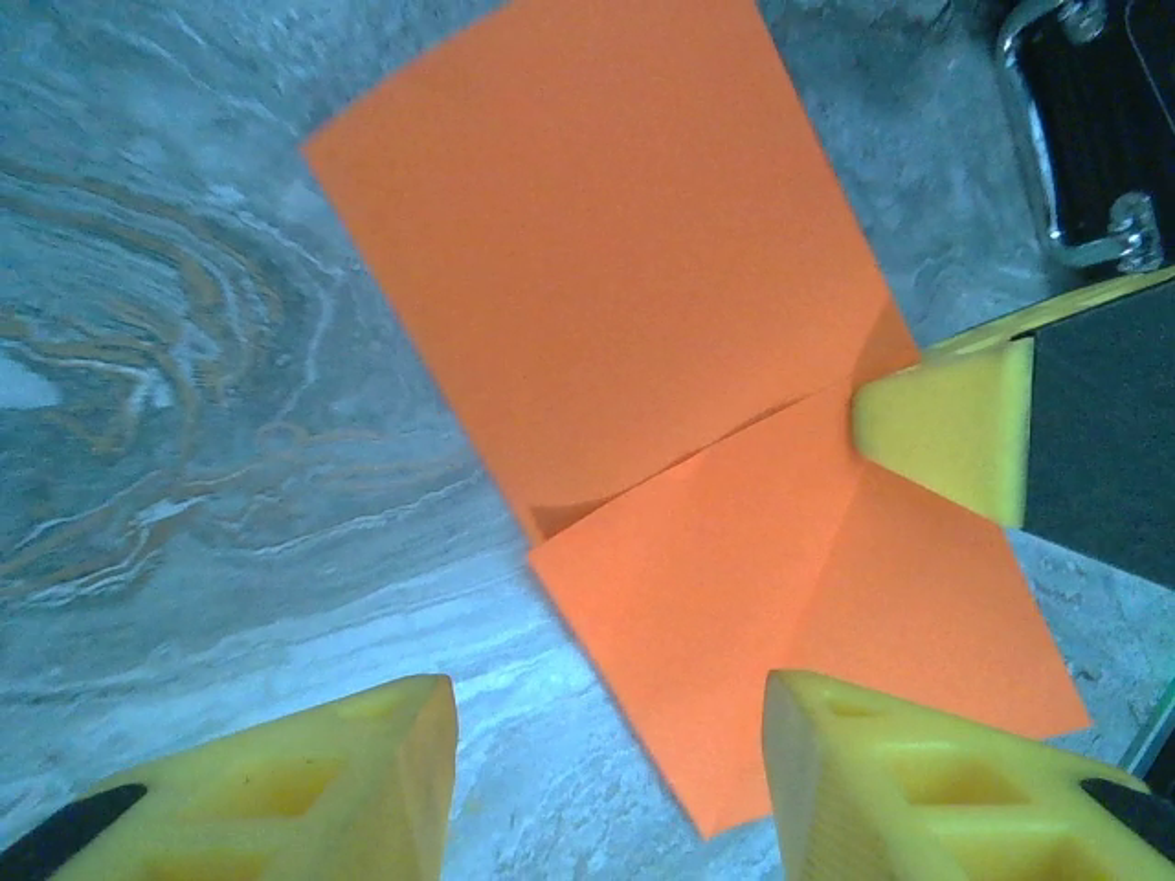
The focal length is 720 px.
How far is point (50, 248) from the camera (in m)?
0.130
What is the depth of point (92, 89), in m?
0.135
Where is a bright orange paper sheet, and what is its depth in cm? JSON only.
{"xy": [590, 200], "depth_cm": 16.1}
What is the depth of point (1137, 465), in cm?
12.1
